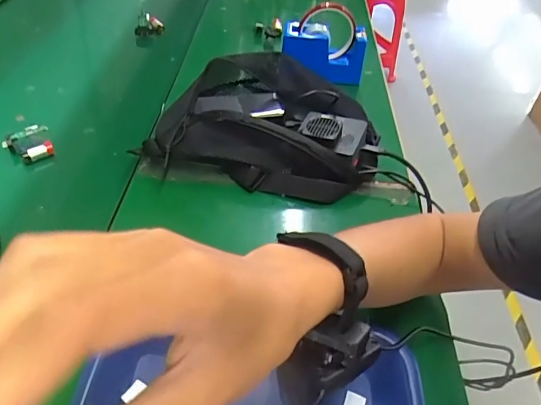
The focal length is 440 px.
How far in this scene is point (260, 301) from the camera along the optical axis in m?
0.175

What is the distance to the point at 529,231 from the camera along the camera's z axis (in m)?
0.292

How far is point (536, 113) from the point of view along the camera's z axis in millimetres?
1956

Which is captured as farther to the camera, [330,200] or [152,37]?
[152,37]

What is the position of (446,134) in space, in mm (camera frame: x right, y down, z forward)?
(767, -299, 1937)

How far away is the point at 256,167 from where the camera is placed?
0.525 meters

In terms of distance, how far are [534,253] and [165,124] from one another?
1.360 ft

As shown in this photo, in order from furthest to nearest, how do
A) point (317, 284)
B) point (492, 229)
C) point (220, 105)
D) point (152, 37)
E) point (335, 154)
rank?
point (152, 37), point (220, 105), point (335, 154), point (492, 229), point (317, 284)

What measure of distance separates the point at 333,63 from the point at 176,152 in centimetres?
32.9

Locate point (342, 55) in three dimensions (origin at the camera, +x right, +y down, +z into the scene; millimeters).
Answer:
(117, -238, 706)

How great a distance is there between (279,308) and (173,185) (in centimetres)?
36.5

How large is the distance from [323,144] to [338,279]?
0.958 ft

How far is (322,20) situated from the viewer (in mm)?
662

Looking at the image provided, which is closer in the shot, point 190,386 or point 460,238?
point 190,386

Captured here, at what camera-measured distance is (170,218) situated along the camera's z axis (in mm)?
504

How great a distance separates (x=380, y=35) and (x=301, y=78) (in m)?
1.829

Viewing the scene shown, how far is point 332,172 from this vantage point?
0.506 m

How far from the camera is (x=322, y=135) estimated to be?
51.4cm

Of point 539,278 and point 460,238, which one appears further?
point 460,238

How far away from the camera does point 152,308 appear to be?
0.136m

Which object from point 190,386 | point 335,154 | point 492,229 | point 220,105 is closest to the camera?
point 190,386

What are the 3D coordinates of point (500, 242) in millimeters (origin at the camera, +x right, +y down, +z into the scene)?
(158, 27, 310)

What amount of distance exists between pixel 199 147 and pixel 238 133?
5.1 centimetres
